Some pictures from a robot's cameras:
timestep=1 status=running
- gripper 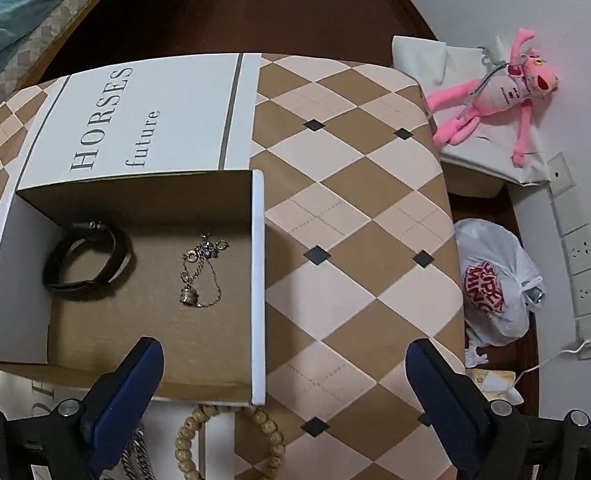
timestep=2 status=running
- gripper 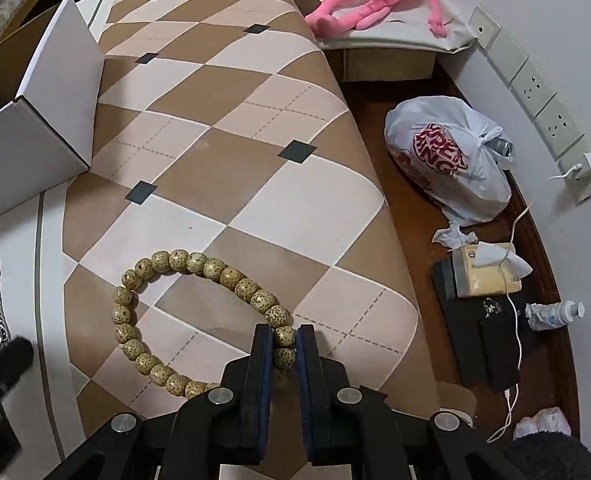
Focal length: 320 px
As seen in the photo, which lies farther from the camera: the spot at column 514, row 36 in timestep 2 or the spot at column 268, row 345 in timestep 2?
The spot at column 514, row 36 in timestep 2
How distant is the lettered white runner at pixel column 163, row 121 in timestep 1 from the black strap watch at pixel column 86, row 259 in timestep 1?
About 14 centimetres
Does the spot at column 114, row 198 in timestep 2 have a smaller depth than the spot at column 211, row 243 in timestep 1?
Yep
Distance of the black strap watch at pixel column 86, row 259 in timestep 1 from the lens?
About 21 centimetres
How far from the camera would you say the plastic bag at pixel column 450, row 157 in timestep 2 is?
About 47 centimetres
